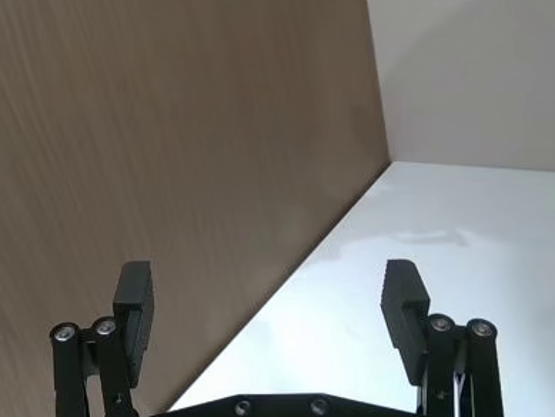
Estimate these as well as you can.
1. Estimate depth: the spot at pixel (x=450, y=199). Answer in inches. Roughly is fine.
27
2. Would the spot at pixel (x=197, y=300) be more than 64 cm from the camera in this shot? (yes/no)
no
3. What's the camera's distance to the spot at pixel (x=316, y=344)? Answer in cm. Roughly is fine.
52
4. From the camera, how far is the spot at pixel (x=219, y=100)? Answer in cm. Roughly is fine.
50
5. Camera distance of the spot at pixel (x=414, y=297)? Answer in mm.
170
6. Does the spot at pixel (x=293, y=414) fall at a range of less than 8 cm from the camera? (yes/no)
no
